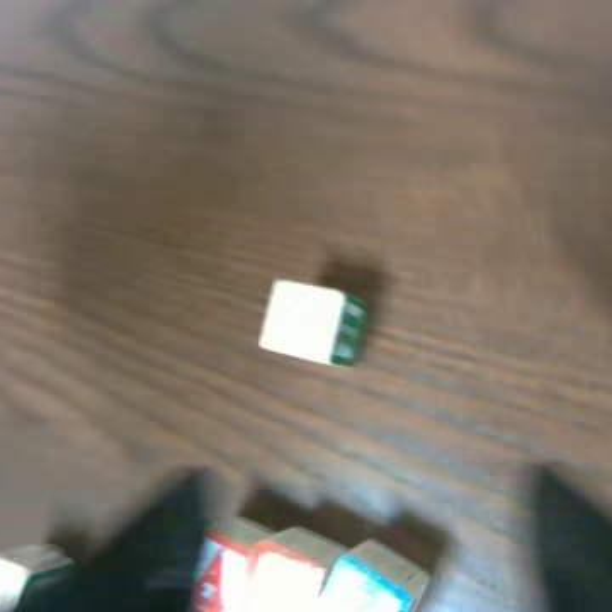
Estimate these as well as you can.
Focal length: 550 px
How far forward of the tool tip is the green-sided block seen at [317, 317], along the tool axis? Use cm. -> Approximately 12.9 cm
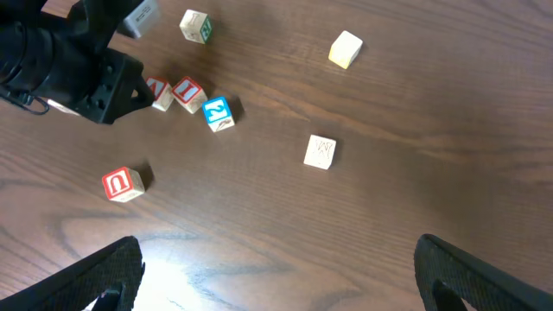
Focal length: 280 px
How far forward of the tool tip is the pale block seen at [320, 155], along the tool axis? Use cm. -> Approximately 22.3 cm
